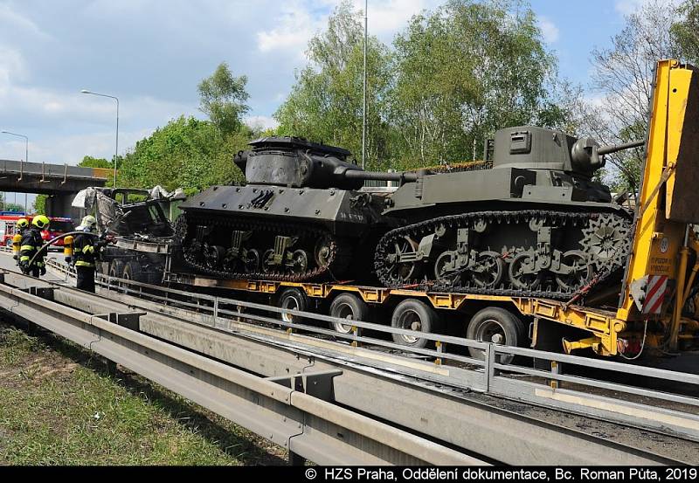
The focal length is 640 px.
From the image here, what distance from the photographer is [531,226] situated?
8875 mm

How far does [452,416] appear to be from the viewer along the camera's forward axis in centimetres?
326

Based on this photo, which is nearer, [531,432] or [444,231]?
[531,432]

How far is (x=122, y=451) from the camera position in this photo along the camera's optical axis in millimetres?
4617

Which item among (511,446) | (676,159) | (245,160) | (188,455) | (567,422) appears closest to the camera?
(511,446)

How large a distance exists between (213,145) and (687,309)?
52.1 m

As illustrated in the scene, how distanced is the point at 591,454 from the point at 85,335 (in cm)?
490

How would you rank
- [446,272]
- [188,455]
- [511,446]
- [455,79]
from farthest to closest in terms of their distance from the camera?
[455,79]
[446,272]
[188,455]
[511,446]

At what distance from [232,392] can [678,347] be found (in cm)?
643

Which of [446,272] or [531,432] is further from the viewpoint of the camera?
[446,272]

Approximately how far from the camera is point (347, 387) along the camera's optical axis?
3.84 m

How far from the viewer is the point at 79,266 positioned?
11.3m

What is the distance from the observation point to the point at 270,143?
13531mm

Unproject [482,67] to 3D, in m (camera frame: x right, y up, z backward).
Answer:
(6.99, 9.12, -33.50)

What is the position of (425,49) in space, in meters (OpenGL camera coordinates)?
(4.14, 10.54, -35.03)

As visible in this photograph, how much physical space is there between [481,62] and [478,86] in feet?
6.11

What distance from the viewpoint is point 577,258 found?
8555 millimetres

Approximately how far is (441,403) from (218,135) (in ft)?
186

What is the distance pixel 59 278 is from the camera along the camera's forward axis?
18.4m

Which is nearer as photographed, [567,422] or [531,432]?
[531,432]

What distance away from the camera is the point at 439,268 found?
1013 centimetres

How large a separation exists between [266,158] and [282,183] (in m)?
0.76

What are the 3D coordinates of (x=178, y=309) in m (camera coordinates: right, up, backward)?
(-3.03, -1.21, -11.35)
